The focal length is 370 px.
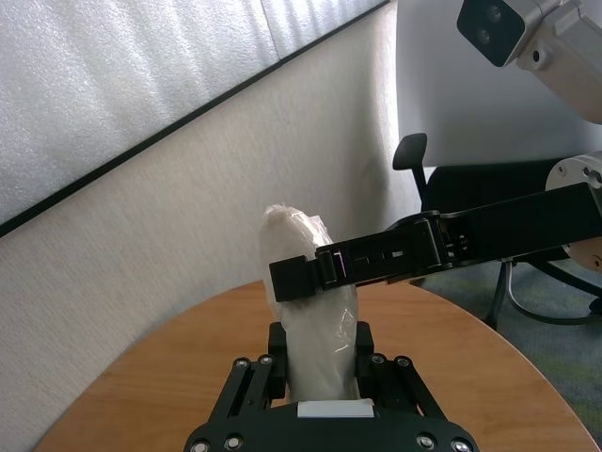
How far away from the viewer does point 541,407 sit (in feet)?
1.06

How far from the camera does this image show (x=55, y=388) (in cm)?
47.9

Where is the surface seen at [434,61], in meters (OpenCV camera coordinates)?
(0.444, -0.543, 1.184)

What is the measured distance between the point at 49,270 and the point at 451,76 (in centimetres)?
120.7

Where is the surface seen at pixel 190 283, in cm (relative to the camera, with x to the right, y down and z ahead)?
(-18.7, 9.5, 64.9)

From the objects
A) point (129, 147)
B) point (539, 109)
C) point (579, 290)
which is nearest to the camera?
point (129, 147)

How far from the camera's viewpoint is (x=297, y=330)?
157 mm

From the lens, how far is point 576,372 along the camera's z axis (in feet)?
3.62

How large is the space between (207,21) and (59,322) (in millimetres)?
503

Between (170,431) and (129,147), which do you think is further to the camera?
(129,147)

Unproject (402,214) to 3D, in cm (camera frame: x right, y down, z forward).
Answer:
(42.9, -6.3, 150.1)

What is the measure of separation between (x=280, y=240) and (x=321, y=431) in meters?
0.09

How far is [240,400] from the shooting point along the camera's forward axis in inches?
5.22

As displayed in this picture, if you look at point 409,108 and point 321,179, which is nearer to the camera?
point 321,179

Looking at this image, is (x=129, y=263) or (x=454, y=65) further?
(x=454, y=65)

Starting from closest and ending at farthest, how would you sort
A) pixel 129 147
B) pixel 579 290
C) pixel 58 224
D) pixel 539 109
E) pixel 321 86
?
pixel 58 224
pixel 129 147
pixel 321 86
pixel 539 109
pixel 579 290

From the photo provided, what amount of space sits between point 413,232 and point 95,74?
484 mm

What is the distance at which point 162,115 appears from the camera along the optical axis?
54.8 centimetres

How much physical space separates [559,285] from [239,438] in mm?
1606

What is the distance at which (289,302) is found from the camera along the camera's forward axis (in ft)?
0.54

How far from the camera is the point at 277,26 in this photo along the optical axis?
2.423 feet

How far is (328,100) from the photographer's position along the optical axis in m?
0.98

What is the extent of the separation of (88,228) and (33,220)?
6.6cm
